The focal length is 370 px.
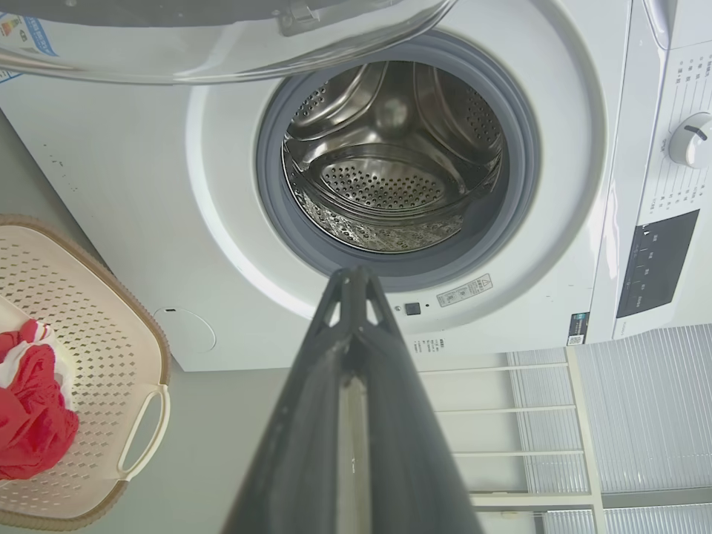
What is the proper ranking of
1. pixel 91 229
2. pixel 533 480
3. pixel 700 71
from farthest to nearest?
pixel 533 480 → pixel 91 229 → pixel 700 71

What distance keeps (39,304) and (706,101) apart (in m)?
0.808

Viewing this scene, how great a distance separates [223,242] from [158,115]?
0.589 ft

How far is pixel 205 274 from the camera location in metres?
0.551

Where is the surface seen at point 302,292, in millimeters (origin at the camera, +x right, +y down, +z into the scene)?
(-84, 40, 570)

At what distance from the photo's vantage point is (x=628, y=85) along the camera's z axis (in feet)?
1.153

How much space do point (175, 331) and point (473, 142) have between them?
0.691 metres

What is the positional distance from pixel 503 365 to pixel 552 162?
5.900 feet

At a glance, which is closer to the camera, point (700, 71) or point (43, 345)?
point (700, 71)

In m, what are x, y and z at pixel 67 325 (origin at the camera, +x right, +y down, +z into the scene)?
(-0.385, 0.078, 0.477)

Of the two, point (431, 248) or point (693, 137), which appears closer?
point (693, 137)

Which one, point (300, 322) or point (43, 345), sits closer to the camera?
point (43, 345)

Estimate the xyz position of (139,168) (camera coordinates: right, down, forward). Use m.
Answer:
(-0.277, -0.126, 0.457)

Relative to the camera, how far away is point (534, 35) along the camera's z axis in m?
0.349

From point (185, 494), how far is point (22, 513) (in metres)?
0.411

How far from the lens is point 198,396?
77.8cm

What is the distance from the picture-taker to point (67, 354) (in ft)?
1.633

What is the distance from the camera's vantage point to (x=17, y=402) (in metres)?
0.358

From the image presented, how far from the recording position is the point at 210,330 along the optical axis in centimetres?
62.5

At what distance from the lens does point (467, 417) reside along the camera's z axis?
6.593 feet

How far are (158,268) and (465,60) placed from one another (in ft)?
1.664

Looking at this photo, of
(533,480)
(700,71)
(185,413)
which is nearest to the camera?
(700,71)

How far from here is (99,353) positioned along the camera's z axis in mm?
505
